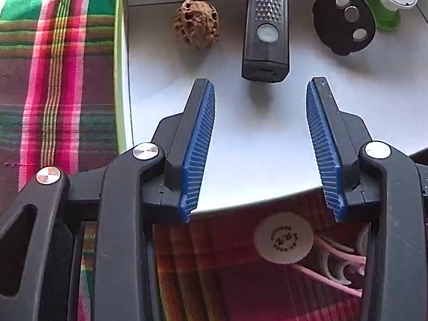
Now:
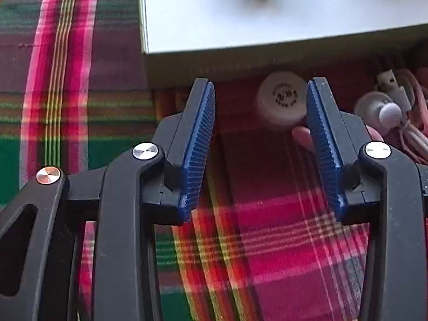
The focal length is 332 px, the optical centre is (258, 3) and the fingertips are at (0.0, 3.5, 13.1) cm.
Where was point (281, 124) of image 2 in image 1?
[280, 263]
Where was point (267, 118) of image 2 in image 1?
[265, 258]
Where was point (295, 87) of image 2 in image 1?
[295, 230]
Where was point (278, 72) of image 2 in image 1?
[277, 214]
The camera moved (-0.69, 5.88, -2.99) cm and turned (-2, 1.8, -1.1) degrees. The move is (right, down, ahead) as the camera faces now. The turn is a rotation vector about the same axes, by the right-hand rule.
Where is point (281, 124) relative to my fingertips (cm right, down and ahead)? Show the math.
In image 1: (280, 263)
Lens distortion: too large to triangulate
Estimated depth ≈ 15.1 cm
Right of the camera ≈ 1.1 cm
Down from the camera ≈ 5.8 cm
Offset = (right, down, depth) - fingertips = (1.1, 5.8, 15.1) - (0.0, 3.5, 13.1) = (1.1, 2.3, 2.0) cm
Between the fingers? no
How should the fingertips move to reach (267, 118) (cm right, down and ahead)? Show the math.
In image 1: (265, 258)
Lens distortion: too large to triangulate
Estimated depth ≈ 15.2 cm
Right of the camera ≈ 0.4 cm
Down from the camera ≈ 5.5 cm
Offset = (right, down, depth) - fingertips = (0.4, 5.5, 15.2) - (0.0, 3.5, 13.1) = (0.4, 2.0, 2.1) cm
Between the fingers? no
